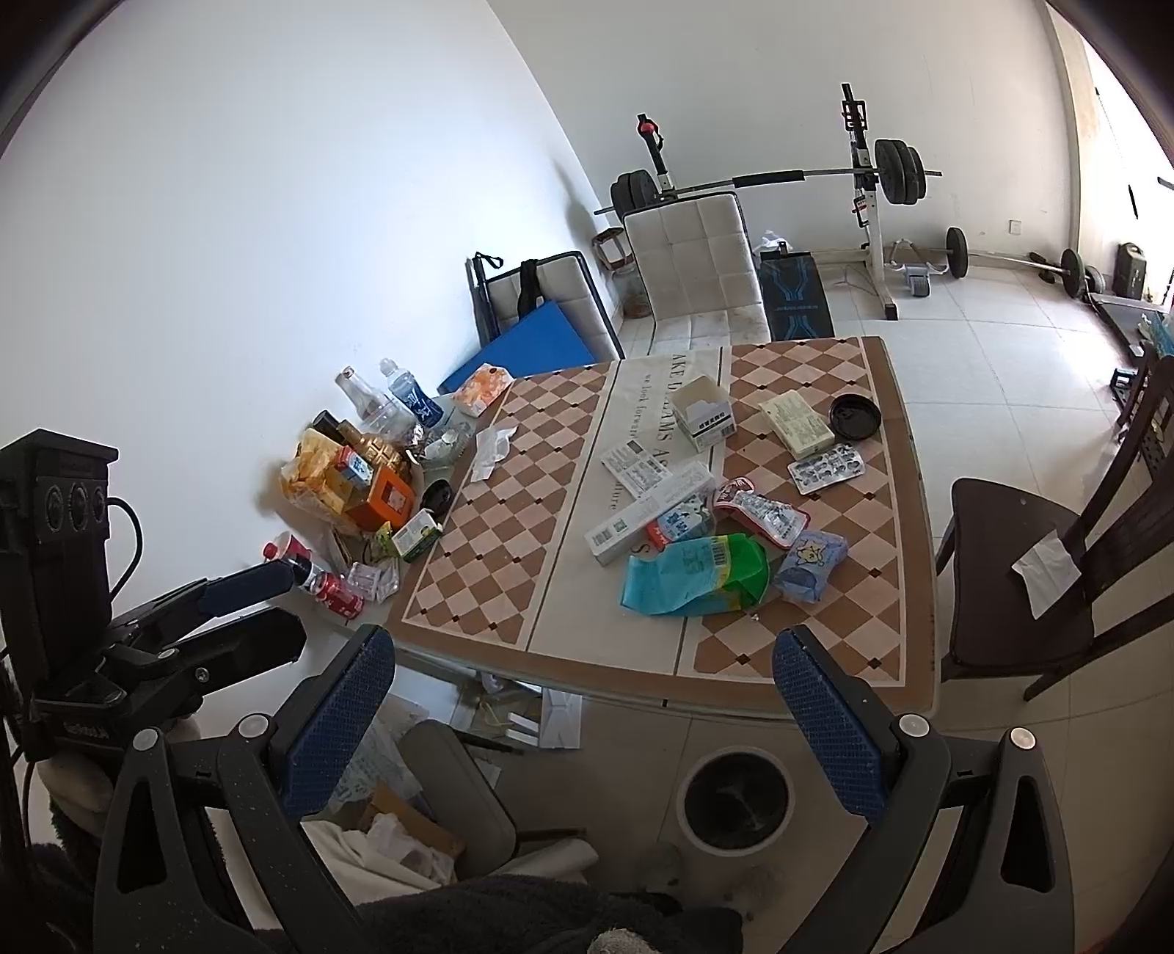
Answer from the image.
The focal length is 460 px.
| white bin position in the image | (736,802) |
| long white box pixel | (646,511) |
